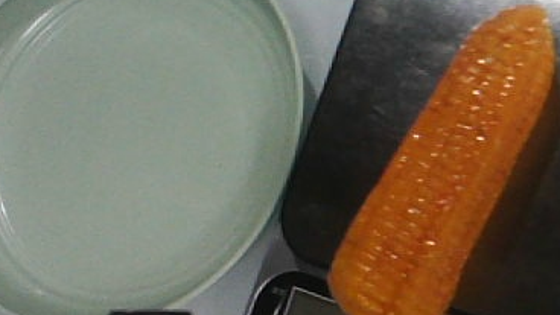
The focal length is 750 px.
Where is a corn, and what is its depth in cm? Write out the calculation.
Pixel: (449, 177)
Edges: (397, 149), (499, 200)
Size in pixels = sqrt((499 - 397)^2 + (200 - 149)^2) = 114 px
Physical size ≈ 4.1 cm
Depth = focal length * physical size / size in pixels = 750 * 4.1 / 114 = 27.0 cm
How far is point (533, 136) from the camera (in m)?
0.290
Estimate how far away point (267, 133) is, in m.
0.353
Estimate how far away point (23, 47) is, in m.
0.397
